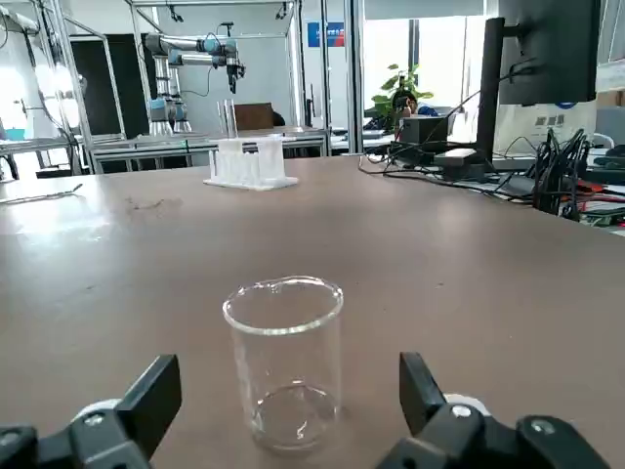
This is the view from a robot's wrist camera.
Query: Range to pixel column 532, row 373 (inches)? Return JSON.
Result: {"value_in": 7.3}
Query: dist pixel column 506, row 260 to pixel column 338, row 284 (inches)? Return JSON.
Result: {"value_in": 6.1}
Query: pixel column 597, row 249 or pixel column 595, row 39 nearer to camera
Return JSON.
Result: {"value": "pixel column 597, row 249"}
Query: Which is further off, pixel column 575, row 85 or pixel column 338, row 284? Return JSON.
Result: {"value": "pixel column 575, row 85"}
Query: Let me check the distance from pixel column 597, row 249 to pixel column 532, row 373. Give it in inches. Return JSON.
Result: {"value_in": 8.8}
